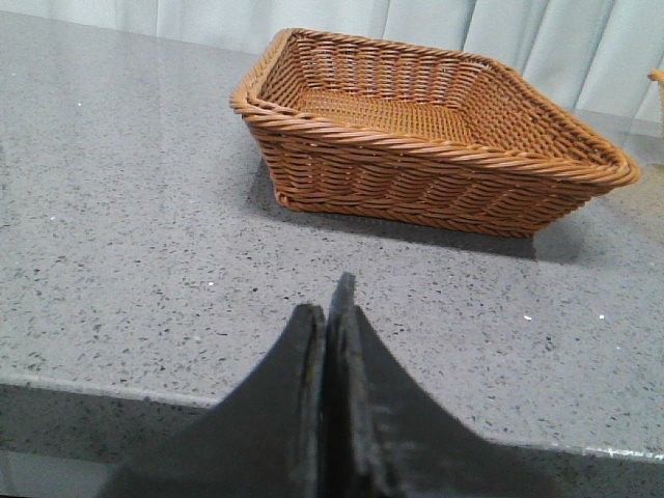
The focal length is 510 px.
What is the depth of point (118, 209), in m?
0.291
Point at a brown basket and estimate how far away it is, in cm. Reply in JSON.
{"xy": [415, 175], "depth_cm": 28.8}
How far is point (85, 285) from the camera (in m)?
0.228
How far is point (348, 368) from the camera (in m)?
0.087
